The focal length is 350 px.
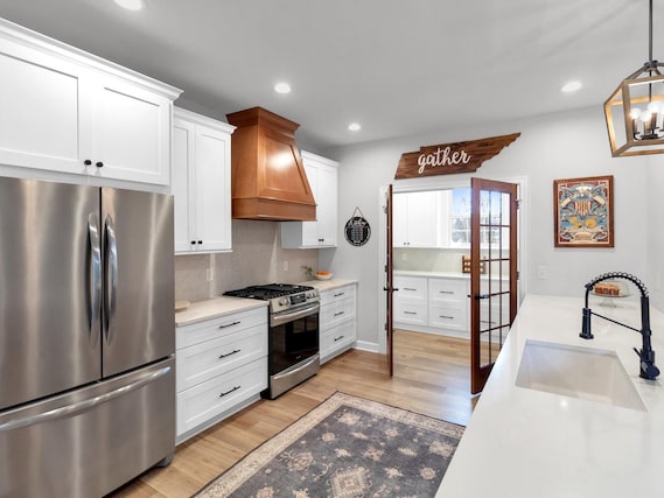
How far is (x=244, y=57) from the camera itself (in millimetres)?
2425

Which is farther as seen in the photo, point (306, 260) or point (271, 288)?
point (306, 260)

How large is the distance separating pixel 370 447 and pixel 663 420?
1846 mm

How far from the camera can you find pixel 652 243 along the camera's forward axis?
2781 mm

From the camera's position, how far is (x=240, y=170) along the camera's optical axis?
3.30m

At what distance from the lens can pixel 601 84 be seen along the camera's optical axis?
8.94ft

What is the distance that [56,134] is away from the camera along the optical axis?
1.88 meters

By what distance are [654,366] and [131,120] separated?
295cm

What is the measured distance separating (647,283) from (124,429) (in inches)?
162

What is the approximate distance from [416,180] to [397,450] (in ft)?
9.53

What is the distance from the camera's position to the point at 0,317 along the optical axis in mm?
1579

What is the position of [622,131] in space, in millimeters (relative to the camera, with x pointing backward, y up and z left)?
(-3048, 1070, -2644)

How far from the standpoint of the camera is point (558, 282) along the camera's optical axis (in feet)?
11.0

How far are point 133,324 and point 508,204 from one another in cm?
342

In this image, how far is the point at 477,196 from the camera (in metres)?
3.05

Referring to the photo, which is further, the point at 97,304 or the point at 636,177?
the point at 636,177

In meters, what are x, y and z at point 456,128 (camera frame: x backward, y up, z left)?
(-3.88, 1.36, -1.42)

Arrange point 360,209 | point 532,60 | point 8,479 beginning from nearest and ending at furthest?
point 8,479, point 532,60, point 360,209

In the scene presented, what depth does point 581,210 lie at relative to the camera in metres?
3.23

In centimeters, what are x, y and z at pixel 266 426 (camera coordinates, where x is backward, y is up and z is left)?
(-275, -140, 51)

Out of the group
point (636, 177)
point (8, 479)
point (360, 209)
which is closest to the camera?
point (8, 479)

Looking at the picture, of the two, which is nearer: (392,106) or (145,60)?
(145,60)

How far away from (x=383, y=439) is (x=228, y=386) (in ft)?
4.17
